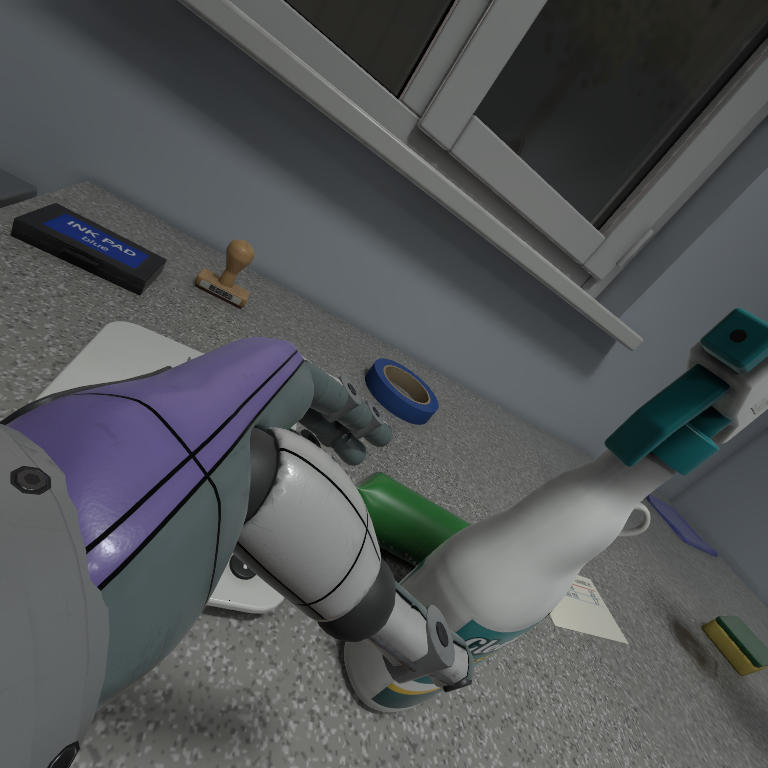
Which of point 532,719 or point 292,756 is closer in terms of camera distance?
point 292,756

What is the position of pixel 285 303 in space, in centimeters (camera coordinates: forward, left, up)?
(61.7, 14.8, 12.1)

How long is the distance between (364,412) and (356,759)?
0.604 feet

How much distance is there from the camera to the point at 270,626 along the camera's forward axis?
24.0 cm

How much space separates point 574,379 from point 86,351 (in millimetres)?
841

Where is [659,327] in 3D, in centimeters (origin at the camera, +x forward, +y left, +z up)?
(82.4, -55.3, 11.3)

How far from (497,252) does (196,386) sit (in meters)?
0.68

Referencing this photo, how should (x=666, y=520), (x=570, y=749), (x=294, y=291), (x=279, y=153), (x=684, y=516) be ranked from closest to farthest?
(x=570, y=749), (x=279, y=153), (x=294, y=291), (x=666, y=520), (x=684, y=516)

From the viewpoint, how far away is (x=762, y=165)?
0.69 m

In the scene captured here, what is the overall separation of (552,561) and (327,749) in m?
0.15

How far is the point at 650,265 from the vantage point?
0.79 meters

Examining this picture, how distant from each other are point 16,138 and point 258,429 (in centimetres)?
68.1

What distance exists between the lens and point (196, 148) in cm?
54.7

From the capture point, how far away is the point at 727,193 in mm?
717

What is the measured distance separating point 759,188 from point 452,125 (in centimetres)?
53.7

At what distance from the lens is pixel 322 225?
62.4cm

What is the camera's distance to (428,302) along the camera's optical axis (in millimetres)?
720

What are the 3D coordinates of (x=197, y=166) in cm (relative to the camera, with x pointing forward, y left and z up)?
(55.8, 25.4, 29.6)

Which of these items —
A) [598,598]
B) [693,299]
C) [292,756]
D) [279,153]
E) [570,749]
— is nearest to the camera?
[292,756]

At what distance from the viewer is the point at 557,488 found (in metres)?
0.21

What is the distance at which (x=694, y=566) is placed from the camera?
2.662 feet

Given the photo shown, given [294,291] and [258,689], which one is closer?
[258,689]

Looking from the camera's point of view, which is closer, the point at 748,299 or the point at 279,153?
the point at 279,153
